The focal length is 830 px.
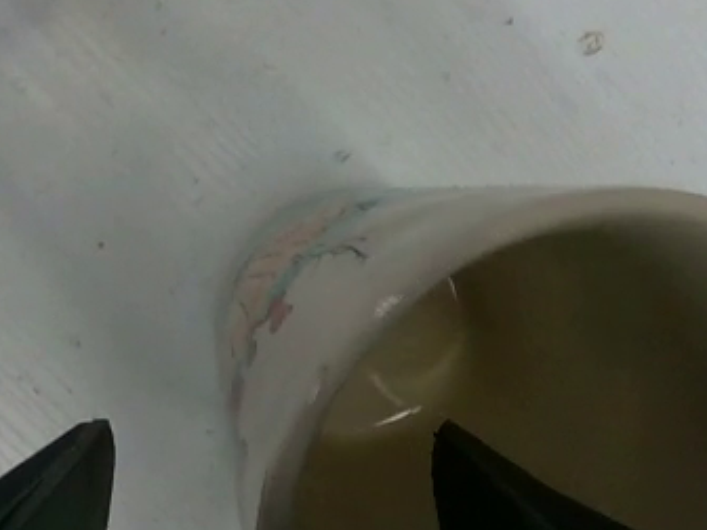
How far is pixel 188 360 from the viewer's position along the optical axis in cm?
22.7

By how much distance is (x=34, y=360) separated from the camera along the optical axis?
21.6 cm

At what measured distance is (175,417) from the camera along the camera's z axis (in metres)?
0.229

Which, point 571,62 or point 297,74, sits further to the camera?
point 571,62

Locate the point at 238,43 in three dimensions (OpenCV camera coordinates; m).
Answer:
(-0.031, -0.059, 0.219)

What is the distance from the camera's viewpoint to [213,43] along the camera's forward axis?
21.7 cm

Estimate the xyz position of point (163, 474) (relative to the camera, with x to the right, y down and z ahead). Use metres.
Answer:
(-0.054, 0.060, 0.231)

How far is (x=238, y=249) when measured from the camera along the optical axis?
0.227 metres

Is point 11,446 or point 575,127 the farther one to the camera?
point 575,127

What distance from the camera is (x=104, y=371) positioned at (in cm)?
22.2

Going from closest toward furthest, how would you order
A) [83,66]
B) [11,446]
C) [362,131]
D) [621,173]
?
[11,446] < [83,66] < [362,131] < [621,173]

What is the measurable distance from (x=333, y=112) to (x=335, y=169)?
1.6 cm

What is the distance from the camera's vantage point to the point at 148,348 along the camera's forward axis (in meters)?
0.224

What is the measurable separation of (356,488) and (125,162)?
4.03 inches

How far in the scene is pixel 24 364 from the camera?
0.216m

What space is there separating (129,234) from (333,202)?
0.182ft

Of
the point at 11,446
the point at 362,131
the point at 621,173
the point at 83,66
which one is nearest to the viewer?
the point at 11,446

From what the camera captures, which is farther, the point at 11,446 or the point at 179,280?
the point at 179,280

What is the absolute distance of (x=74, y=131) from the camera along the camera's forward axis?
210mm

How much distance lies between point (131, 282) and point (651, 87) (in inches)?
6.34

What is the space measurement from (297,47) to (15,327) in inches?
4.20

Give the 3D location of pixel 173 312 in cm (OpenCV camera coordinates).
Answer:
(-5.0, 1.3, 22.5)

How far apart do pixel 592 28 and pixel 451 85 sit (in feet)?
0.148
